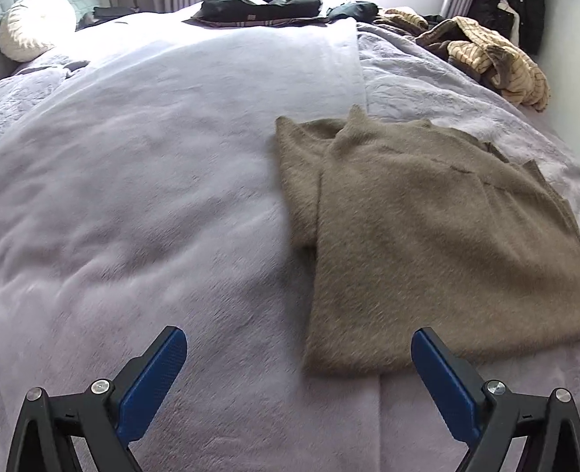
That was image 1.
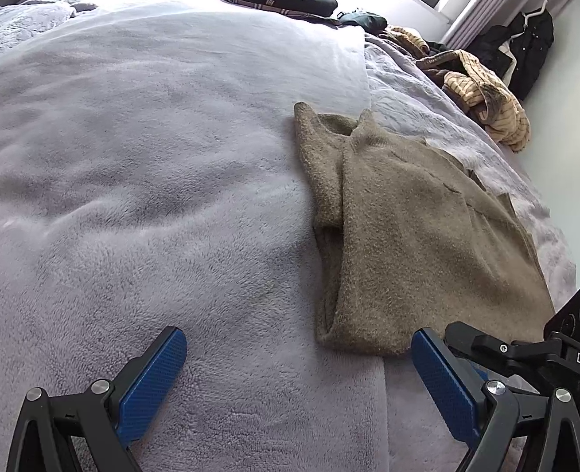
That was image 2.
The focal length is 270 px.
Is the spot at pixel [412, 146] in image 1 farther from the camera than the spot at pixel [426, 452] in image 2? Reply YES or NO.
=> YES
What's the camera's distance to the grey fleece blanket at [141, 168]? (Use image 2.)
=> 6.2 inches
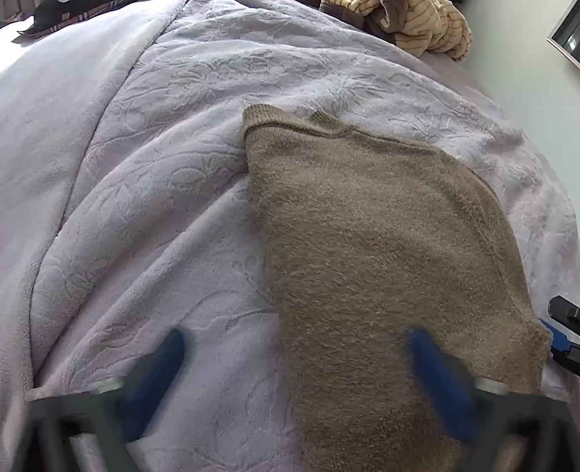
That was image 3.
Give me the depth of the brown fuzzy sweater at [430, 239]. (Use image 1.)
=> 7.5 inches
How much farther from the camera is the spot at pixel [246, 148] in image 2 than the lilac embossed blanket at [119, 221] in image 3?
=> 2.6 inches
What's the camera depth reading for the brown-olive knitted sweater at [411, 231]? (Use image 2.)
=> 8.4 inches
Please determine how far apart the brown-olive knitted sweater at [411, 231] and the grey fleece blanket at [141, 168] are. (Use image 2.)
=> 8.3 inches
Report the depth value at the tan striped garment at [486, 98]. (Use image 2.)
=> 21.4 inches
